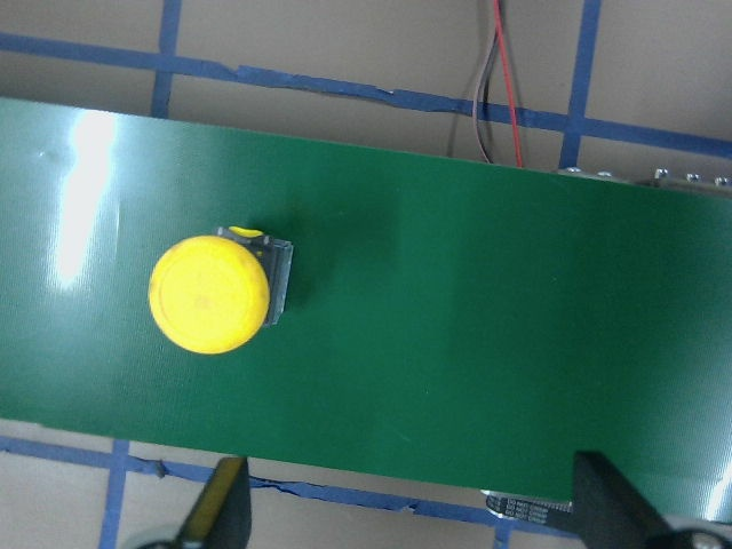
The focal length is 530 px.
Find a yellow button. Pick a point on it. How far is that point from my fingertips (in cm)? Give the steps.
Where the fingertips would meet: pixel (407, 466), depth ≈ 16.0 cm
Yellow button: pixel (209, 288), depth ≈ 18.7 cm
Ahead = object depth - fingertip depth = 18.7 - 16.0 = 2.7 cm
Right of the fingertips ≈ -6.7 cm
Down from the fingertips ≈ -5.3 cm
Distance = sqrt(ahead^2 + right^2 + down^2) = sqrt(2.7^2 + (-6.7)^2 + (-5.3)^2) = 9.0 cm
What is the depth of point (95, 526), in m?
0.327
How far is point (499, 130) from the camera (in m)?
0.304
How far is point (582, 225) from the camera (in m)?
0.239
